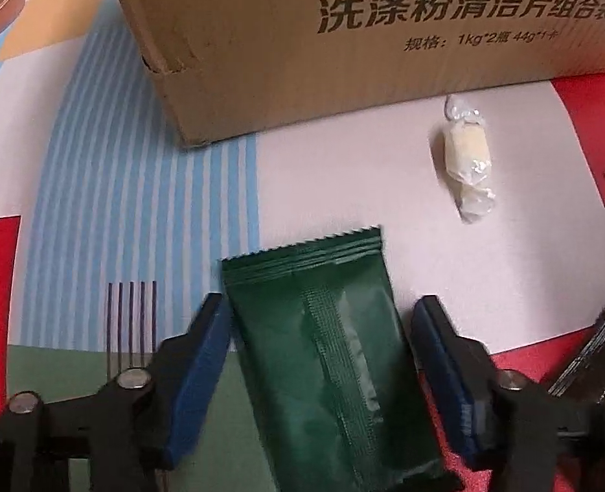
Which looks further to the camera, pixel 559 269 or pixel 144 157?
pixel 144 157

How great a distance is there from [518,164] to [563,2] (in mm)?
69

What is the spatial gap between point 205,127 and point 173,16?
5.2 cm

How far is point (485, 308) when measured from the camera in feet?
0.413

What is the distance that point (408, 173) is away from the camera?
5.66 inches

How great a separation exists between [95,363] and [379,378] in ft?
0.314

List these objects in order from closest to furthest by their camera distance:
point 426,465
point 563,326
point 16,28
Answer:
point 426,465 → point 563,326 → point 16,28

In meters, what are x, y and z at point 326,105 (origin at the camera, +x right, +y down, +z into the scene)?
(0.009, -0.052, 0.141)

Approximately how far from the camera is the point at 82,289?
0.433 ft

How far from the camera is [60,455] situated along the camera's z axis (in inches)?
2.54

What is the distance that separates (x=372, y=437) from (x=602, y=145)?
16.5cm

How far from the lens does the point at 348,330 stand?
11.6 centimetres

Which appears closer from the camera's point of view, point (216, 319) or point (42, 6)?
point (216, 319)

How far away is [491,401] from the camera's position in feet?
0.247

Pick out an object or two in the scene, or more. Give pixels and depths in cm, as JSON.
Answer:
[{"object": "green packet", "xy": [339, 376], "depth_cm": 11.1}, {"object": "wrapped candy", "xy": [466, 157], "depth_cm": 13.5}]

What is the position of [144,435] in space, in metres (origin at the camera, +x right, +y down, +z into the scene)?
(-0.032, 0.038, 0.069)

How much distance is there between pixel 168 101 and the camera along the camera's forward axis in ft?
0.384

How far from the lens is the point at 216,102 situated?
12.4 centimetres
